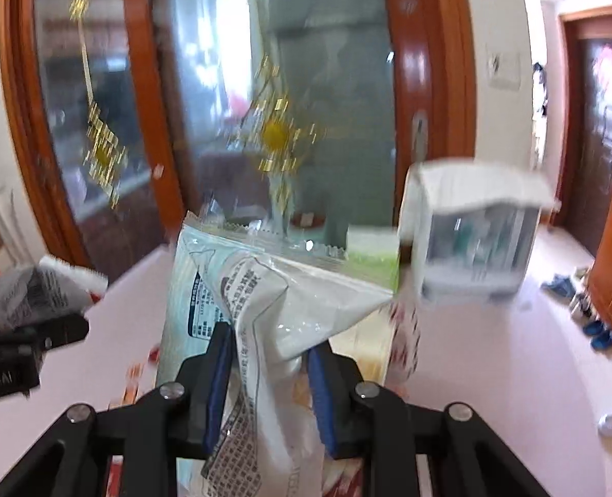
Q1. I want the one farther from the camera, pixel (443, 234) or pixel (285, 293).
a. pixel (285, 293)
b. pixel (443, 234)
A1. b. pixel (443, 234)

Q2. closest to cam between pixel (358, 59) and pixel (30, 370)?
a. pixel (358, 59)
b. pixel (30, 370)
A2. b. pixel (30, 370)

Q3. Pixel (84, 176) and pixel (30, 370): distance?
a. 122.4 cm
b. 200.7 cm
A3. a. 122.4 cm

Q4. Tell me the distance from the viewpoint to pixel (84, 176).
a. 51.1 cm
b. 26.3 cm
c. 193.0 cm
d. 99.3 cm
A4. d. 99.3 cm

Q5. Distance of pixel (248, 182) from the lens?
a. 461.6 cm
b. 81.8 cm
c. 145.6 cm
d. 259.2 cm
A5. b. 81.8 cm

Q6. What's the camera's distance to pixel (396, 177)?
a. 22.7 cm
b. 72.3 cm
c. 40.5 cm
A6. b. 72.3 cm

